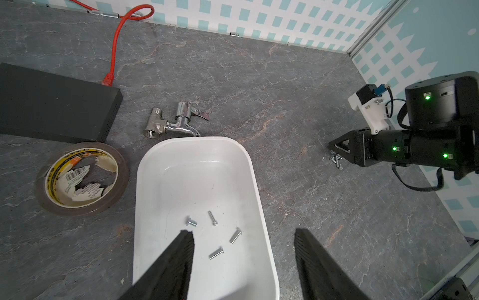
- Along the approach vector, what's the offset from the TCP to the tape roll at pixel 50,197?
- 4.0 inches.
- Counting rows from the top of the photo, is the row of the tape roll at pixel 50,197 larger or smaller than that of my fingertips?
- Smaller.
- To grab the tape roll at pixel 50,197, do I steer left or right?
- Left.
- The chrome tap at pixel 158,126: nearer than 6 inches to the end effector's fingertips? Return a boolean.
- False
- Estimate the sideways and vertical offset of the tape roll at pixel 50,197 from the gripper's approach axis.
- Left 9.6 inches, down 2.5 inches.
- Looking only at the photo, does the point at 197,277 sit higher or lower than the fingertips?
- Lower.
